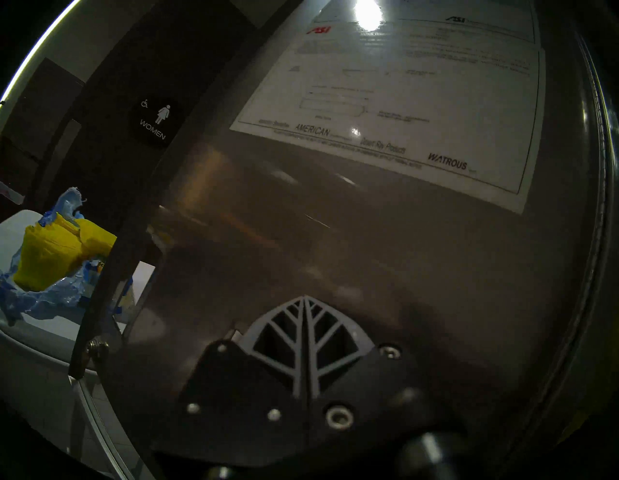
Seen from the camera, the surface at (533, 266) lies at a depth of 8.6 cm.
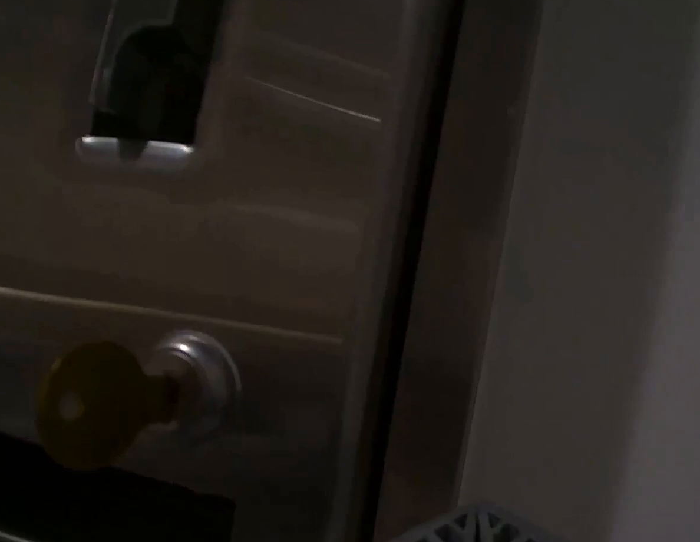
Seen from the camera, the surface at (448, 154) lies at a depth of 17.9 cm.
